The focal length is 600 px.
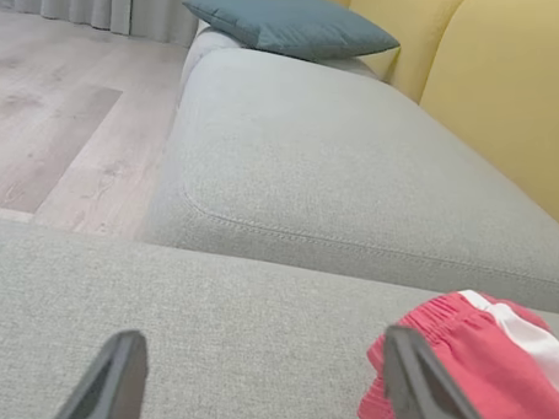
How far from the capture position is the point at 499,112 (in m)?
1.220

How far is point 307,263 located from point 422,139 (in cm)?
50.3

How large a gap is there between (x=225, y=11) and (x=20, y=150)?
68.1cm

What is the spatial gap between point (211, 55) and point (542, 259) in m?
1.041

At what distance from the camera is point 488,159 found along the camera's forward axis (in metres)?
1.204

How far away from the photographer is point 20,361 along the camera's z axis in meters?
0.286

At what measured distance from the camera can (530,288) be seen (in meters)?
0.673

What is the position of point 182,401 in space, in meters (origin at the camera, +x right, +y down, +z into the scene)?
(-0.047, 0.092, 0.280)

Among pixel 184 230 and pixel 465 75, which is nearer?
pixel 184 230

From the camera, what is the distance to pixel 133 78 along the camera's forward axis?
8.661 ft

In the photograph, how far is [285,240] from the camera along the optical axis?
0.628 meters

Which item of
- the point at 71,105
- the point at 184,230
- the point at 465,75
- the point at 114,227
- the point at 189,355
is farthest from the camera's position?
the point at 71,105

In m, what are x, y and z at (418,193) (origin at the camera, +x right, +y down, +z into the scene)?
(0.169, -0.018, 0.749)

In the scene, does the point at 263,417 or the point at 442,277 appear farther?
the point at 442,277

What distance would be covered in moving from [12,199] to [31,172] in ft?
0.586

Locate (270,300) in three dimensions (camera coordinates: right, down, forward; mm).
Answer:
(-6, 61, 402)

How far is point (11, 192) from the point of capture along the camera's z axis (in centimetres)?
132.2

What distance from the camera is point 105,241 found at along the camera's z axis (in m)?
0.456

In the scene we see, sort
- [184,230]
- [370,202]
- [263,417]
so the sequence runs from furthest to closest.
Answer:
[370,202] → [184,230] → [263,417]

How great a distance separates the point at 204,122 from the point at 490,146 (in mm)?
606

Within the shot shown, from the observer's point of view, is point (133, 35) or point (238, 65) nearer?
point (238, 65)

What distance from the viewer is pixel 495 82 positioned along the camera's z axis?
1266 millimetres

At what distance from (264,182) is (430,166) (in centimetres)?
29.3
